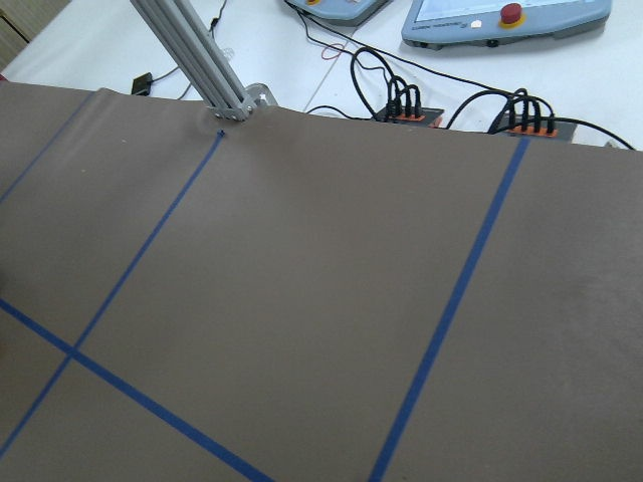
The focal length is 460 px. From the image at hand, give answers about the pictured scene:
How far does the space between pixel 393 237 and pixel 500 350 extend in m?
0.152

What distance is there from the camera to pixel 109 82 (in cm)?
109.4

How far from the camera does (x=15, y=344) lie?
59.9 centimetres

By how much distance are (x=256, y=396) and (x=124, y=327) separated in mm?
207

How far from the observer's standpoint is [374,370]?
0.412 meters

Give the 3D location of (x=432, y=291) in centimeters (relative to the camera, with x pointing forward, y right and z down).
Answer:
(43.0, 10.3, 4.8)

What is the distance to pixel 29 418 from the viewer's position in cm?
52.5

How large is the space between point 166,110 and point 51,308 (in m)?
0.352

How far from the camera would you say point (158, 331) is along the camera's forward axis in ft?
1.719

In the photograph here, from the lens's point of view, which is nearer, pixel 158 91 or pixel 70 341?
pixel 70 341

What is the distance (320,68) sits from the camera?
82.4cm

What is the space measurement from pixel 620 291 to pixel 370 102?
18.77 inches

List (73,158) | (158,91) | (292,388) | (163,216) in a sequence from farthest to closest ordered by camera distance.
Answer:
(158,91)
(73,158)
(163,216)
(292,388)

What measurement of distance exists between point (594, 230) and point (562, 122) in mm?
215

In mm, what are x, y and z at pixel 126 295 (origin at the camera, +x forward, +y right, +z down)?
(573, -242, 70)

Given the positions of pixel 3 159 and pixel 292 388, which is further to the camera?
pixel 3 159

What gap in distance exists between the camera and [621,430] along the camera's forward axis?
0.326 meters

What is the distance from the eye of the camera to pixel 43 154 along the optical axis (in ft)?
2.746

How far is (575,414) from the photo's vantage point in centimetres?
34.0

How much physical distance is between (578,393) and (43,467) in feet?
1.698

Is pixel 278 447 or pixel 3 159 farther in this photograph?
pixel 3 159

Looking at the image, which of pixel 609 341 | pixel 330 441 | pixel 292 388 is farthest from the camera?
pixel 292 388

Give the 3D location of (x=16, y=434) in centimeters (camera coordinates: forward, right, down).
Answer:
(52.0, -34.4, 22.0)
